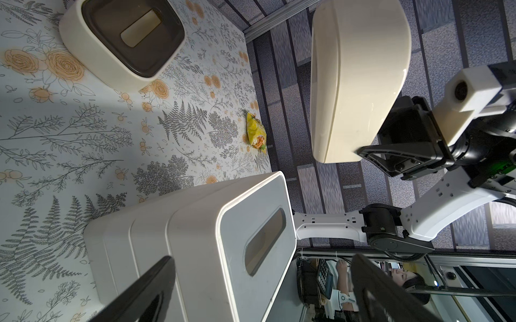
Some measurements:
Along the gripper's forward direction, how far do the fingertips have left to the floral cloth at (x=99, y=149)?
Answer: The floral cloth is 19 cm ahead.
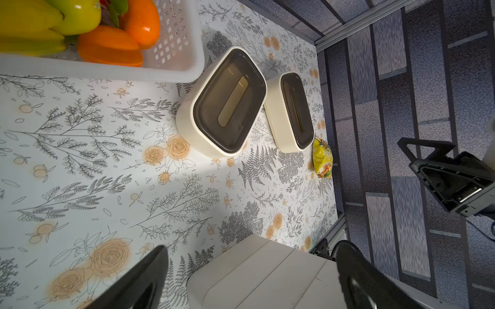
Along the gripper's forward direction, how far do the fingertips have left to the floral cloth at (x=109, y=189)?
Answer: The floral cloth is 13 cm ahead.
